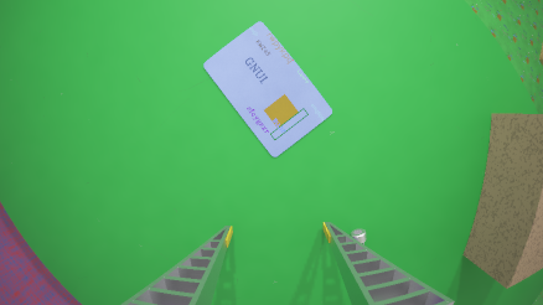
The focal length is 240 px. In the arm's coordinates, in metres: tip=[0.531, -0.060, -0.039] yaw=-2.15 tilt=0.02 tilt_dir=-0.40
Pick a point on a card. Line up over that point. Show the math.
Card: at (268, 88)
Spot straight below the gripper: (277, 226)
Error right in the image ≈ -0.002 m
Error up in the image ≈ 0.102 m
Image right, in the arm's axes = (cos(yaw), sin(yaw)) = (cos(-2.15), sin(-2.15)) = (-0.547, -0.837)
Image up, in the arm's axes = (-sin(yaw), cos(yaw)) = (0.837, -0.547)
Move = error right · image right + error up · image up = -0.002 · (-0.547, -0.837) + 0.102 · (0.837, -0.547) = (0.086, -0.054) m
New position = tip + move = (0.531, -0.060) + (0.086, -0.054) = (0.617, -0.114) m
Length of the move = √(0.086² + (-0.054)²) = 0.102 m
Lined up before moving (within 0.02 m)? 0.102 ≥ 0.02, so no
